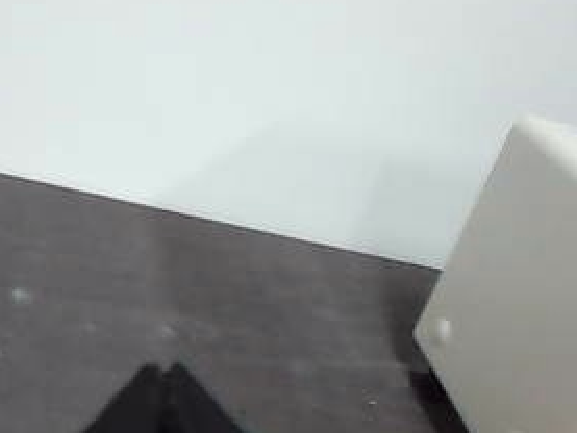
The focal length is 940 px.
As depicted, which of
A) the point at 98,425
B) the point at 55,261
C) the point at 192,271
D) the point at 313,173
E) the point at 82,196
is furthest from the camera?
the point at 313,173

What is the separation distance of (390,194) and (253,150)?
13.5cm

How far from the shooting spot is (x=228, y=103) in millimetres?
779

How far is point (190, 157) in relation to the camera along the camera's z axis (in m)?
0.793

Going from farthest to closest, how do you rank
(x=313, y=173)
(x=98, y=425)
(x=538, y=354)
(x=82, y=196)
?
1. (x=313, y=173)
2. (x=82, y=196)
3. (x=538, y=354)
4. (x=98, y=425)

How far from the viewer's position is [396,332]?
754 millimetres

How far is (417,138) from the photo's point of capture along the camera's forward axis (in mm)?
836

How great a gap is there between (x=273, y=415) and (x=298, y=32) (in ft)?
1.059

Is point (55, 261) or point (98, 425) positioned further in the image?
point (55, 261)

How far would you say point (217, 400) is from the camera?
0.584 meters

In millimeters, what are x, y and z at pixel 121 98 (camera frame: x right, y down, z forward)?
(-134, -96, 754)

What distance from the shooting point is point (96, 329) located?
60.4 centimetres

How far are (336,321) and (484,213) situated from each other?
0.510ft

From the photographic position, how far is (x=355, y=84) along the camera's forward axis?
79.8cm

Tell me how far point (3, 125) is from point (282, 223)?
10.20 inches

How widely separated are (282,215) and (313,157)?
0.060 metres

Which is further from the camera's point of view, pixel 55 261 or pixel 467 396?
pixel 55 261

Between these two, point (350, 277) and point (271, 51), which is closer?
point (271, 51)

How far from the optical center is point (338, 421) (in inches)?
24.06

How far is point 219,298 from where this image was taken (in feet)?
2.304

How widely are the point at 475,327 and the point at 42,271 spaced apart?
11.40 inches

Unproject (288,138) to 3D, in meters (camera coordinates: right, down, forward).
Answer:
(0.000, -0.066, 0.807)

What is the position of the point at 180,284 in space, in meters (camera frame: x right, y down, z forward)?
(-0.080, 0.051, 0.699)
